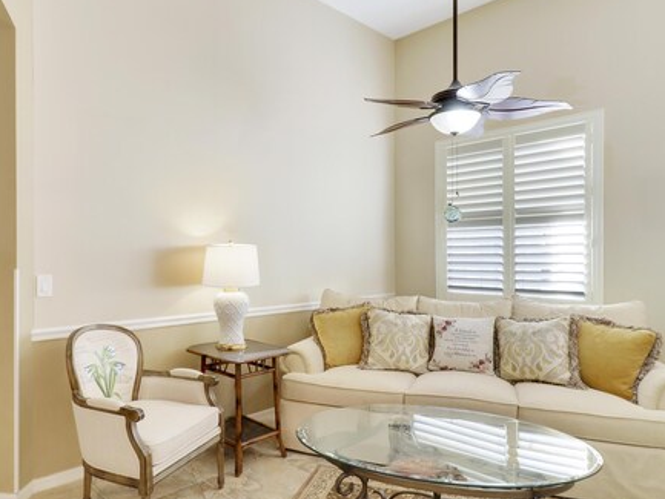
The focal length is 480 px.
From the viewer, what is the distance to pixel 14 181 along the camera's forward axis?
7.84ft

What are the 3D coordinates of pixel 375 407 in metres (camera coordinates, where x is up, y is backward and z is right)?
(-0.91, -2.78, 0.24)

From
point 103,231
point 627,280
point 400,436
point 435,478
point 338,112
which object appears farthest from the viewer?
point 338,112

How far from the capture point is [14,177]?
2390 millimetres

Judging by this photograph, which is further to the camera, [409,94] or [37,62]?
[409,94]

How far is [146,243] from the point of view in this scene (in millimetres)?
3060

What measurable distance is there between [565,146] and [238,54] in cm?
270

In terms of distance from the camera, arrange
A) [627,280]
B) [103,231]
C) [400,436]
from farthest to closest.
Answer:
1. [627,280]
2. [103,231]
3. [400,436]

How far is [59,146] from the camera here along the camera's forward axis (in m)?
2.66

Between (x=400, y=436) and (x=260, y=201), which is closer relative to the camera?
(x=400, y=436)

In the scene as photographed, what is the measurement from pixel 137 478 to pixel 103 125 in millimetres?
2041

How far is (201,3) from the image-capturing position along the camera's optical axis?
3443 mm

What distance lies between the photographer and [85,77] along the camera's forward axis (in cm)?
278

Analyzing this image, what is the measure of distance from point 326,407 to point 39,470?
5.76 feet

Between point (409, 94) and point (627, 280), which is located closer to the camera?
point (627, 280)

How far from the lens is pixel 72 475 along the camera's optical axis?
2674 millimetres

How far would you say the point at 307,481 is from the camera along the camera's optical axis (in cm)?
280

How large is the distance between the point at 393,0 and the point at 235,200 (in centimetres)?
236

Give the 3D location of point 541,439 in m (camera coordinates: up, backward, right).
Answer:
(-0.90, -2.34, 0.97)

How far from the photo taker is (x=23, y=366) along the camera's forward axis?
2.44 m

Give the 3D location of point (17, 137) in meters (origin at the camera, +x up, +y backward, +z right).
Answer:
(0.60, -2.41, -1.67)

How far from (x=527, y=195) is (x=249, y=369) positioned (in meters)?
2.73

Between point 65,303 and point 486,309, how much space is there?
2.92 m
